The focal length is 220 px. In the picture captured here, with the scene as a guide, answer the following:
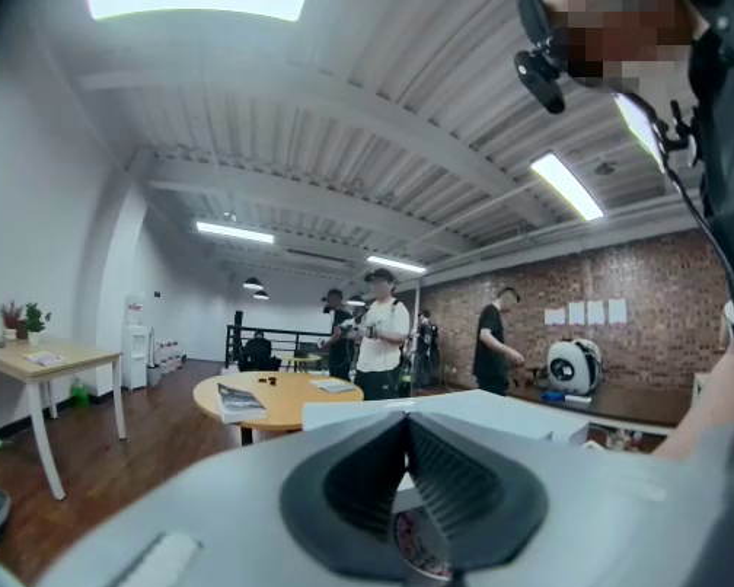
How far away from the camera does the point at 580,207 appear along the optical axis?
1.329 metres

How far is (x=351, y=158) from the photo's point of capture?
2146mm

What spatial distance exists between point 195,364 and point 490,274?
600.6cm

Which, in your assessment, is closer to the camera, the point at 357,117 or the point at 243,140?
the point at 357,117

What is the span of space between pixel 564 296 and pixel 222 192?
446.9 centimetres

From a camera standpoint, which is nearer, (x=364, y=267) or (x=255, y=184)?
(x=255, y=184)

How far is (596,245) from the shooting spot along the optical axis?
1.833 m

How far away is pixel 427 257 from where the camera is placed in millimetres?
4665

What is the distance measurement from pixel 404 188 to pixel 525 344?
2744 millimetres

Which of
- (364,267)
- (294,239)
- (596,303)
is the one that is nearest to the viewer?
(596,303)

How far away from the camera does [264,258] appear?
15.339 ft

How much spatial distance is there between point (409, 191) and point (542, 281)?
7.322 ft

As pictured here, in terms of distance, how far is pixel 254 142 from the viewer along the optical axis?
1.940 metres

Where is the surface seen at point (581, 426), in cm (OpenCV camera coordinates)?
(33.8, 21.2, 21.5)

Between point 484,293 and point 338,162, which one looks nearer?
point 338,162

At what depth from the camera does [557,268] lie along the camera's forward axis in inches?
92.11

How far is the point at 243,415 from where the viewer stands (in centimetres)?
77.6

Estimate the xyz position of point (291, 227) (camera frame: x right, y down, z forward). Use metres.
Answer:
(-1.394, -1.210, 3.972)

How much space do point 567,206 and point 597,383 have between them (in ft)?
7.771

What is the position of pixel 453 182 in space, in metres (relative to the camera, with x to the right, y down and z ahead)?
(0.968, -1.303, 2.283)

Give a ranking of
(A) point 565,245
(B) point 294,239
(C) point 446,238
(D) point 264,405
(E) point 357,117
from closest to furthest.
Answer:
(D) point 264,405
(E) point 357,117
(A) point 565,245
(C) point 446,238
(B) point 294,239

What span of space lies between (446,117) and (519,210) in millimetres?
1337

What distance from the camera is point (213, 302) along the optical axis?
4369 millimetres
